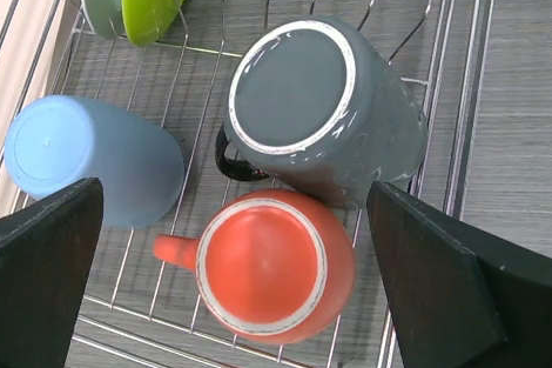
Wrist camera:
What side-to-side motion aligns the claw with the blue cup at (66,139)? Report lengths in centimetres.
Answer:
Left 8.4 cm
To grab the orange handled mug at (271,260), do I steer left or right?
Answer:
Right
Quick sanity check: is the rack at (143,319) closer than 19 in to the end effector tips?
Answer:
Yep
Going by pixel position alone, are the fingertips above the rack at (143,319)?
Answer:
Yep
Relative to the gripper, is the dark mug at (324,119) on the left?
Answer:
Nope
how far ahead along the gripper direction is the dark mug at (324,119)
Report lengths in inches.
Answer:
2.4 in
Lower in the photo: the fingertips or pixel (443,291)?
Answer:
Pixel (443,291)
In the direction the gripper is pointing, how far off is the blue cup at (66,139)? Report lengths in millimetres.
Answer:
62 mm
